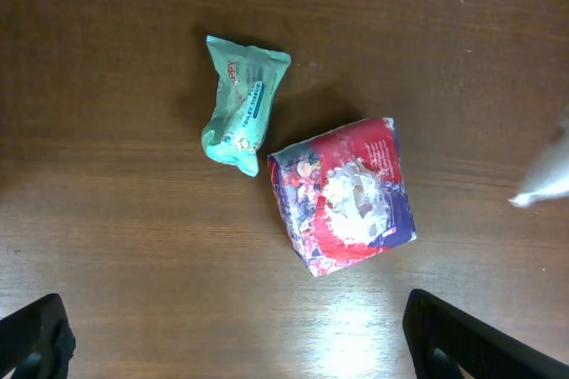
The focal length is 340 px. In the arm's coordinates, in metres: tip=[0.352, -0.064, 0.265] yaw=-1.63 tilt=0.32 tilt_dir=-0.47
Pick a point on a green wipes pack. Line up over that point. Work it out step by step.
Green wipes pack: pixel (250, 66)
Going straight down, the gripper lands at: (202, 180)
Gap right in the picture ≈ 0.043 m
Gap up in the picture ≈ 0.111 m
Picture right, in the arm's axes = (cos(yaw), sin(yaw)) = (cos(-1.63), sin(-1.63)) = (-0.059, -0.998)
Picture up, in the arm's axes = (-sin(yaw), cos(yaw)) = (0.998, -0.059)
Move = gap right * picture right + gap up * picture up = 0.043 * (-0.059, -0.998) + 0.111 * (0.998, -0.059) = (0.108, -0.049) m
New position = tip + move = (0.352, -0.064) + (0.108, -0.049) = (0.460, -0.113) m
Length of the move = sqrt(0.108^2 + (-0.049)^2) = 0.119 m
Lined up already (within 0.02 m)? 0.119 >= 0.02, so no
